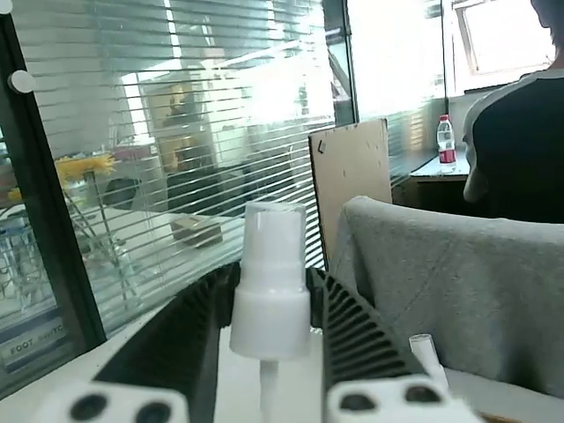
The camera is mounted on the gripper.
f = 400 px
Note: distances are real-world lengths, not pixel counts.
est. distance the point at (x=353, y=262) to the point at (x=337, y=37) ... 79 centimetres
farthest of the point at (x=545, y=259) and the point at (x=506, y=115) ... the point at (x=506, y=115)
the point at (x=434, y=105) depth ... 169 centimetres
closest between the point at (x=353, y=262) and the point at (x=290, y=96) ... the point at (x=353, y=262)
